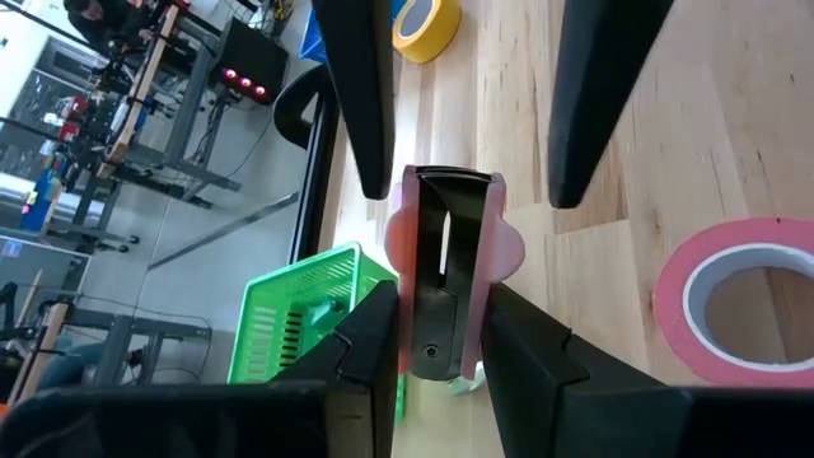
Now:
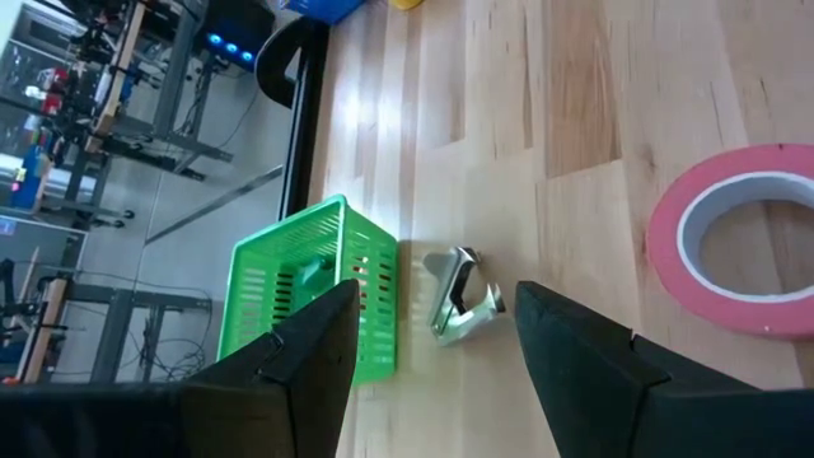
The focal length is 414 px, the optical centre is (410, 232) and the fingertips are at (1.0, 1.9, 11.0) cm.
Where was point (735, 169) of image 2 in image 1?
[737, 239]
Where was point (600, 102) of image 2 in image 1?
[607, 163]
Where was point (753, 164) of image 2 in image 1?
[754, 236]
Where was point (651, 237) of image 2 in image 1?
[658, 296]
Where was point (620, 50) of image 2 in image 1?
[624, 115]
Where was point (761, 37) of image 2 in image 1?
[757, 113]
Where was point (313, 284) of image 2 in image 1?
[323, 324]
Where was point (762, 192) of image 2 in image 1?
[763, 260]
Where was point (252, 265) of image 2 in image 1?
[263, 303]
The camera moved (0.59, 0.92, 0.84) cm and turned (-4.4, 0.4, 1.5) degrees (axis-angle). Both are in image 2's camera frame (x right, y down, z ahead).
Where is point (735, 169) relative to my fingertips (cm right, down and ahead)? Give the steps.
In image 1: (737, 239)
Lens distortion: small
Without the rotation = (737, 239) rotated by (4.4, -0.4, -1.5) degrees = (733, 199)
Parallax in y = 199 − 169 = 30 px
Pixels from centre = 199 − 232 = -33 px
Depth = (focal length × move down − pixels from centre × move ahead) ÷ parallax = (414 × 0.92 − (-33) × 0.84) ÷ 30 = (380.88 − (-27.72)) ÷ 30 = 408.6 ÷ 30 = 13.6 cm
Right of the camera ≈ 10.9 cm
Down from the camera ≈ -2.1 cm
Offset = (right, down, depth) − fingertips = (10.9, -2.1, 13.6) − (1.0, 1.9, 11.0) = (9.9, -4.0, 2.6) cm
Between the fingers? no
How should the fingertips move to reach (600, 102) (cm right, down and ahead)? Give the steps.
In image 1: (607, 163)
Lens distortion: small
Without the rotation = (607, 163) rotated by (4.4, -0.4, -1.5) degrees = (604, 125)
Parallax in y = 125 − 102 = 23 px
Pixels from centre = 125 − 232 = -107 px
Depth = (focal length × move down − pixels from centre × move ahead) ÷ parallax = (414 × 0.92 − (-107) × 0.84) ÷ 23 = (380.88 − (-89.88)) ÷ 23 = 470.76 ÷ 23 = 20.5 cm
Right of the camera ≈ 9.6 cm
Down from the camera ≈ -6.5 cm
Offset = (right, down, depth) − fingertips = (9.6, -6.5, 20.5) − (1.0, 1.9, 11.0) = (8.6, -8.4, 9.5) cm
Between the fingers? no
